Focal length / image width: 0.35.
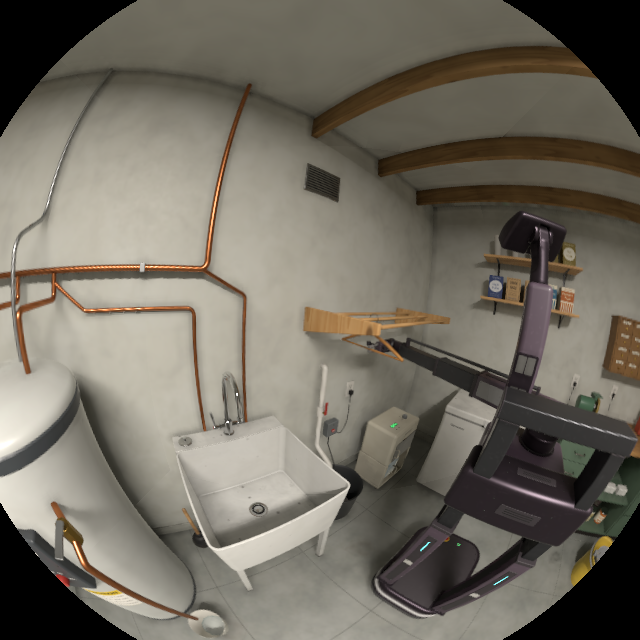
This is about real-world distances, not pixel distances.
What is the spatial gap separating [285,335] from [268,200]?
0.65 metres

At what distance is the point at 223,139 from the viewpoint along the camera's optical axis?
2.200 ft

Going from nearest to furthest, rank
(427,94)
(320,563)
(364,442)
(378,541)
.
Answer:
1. (427,94)
2. (320,563)
3. (378,541)
4. (364,442)

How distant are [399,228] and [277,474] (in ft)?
6.16

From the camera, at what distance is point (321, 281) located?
3.842 feet

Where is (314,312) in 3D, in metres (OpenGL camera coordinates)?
(-0.027, 0.036, -1.072)

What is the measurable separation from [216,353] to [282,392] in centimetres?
43.5

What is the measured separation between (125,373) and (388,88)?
1577 mm

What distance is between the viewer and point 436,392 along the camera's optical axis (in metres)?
2.02

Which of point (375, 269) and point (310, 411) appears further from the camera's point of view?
point (375, 269)

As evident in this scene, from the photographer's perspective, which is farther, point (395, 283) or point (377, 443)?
point (395, 283)

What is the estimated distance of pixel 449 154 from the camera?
891 mm

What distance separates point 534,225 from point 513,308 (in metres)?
1.56

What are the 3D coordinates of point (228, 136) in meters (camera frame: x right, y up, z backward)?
(-0.380, 0.763, -0.644)

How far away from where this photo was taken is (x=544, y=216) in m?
1.06

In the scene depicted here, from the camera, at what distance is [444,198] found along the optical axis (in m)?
1.48

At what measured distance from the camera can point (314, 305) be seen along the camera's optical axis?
3.843ft

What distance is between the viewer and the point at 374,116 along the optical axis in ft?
2.68

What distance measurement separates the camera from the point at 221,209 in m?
0.77

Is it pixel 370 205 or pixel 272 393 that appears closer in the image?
pixel 272 393

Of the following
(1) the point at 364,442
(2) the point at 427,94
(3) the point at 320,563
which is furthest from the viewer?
(1) the point at 364,442

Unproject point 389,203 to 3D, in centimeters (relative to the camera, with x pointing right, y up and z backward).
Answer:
(51.7, 86.6, -144.0)

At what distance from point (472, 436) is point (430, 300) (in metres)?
1.38
